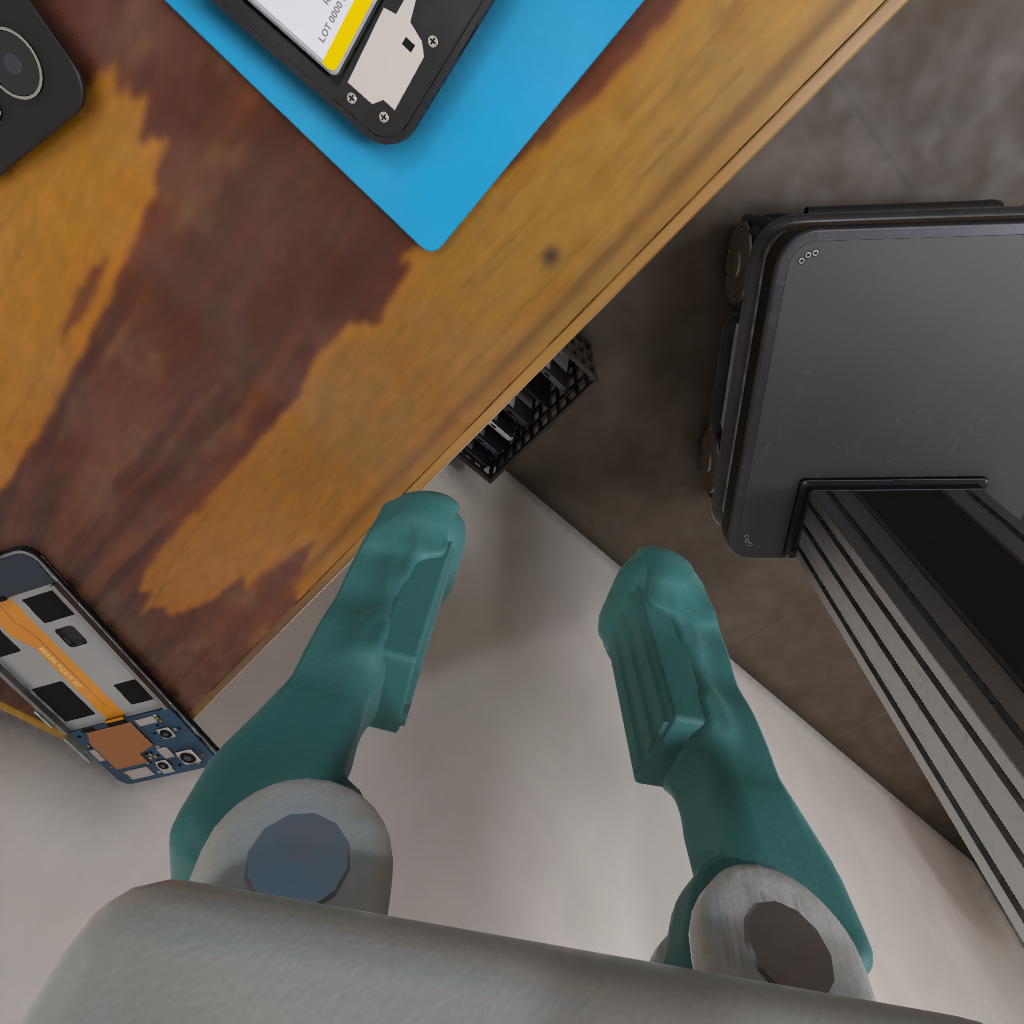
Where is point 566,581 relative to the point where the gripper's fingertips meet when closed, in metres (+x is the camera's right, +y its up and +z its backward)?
(0.084, -0.101, -0.879)

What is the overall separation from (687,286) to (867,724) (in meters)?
1.109

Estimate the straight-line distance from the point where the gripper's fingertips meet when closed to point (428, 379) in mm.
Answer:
135

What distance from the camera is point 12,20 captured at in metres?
0.178

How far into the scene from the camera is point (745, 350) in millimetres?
814

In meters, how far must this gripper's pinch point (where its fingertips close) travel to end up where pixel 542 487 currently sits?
1.010

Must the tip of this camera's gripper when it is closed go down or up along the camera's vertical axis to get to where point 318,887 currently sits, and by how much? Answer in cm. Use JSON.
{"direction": "down", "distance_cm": 2.3}

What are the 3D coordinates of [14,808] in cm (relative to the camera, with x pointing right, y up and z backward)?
(-27.1, -16.1, -33.6)

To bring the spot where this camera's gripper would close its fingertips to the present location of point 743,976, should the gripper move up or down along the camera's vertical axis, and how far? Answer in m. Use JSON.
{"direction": "down", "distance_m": 0.034}

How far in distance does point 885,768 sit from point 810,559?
1.020 m

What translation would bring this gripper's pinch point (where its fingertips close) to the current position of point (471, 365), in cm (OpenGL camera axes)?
(-2.0, 6.7, -11.0)

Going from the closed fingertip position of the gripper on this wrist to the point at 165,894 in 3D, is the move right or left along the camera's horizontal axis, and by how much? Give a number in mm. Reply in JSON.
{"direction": "left", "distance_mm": 28}

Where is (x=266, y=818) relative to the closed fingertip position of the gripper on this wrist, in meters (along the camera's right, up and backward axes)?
(-0.029, -0.019, 0.062)

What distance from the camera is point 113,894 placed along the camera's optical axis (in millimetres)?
343

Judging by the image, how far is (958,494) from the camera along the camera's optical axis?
79.3 cm

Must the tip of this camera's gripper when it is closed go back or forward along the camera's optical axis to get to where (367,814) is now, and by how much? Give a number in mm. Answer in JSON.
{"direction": "back", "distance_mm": 59}

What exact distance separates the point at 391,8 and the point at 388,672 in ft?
0.601

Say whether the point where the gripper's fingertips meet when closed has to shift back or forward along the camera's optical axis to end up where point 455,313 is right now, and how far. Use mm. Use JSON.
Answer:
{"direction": "forward", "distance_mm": 100}

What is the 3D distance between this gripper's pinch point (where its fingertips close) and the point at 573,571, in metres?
0.932

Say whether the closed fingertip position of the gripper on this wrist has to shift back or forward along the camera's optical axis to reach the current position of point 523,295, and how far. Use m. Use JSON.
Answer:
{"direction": "forward", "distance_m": 0.096}
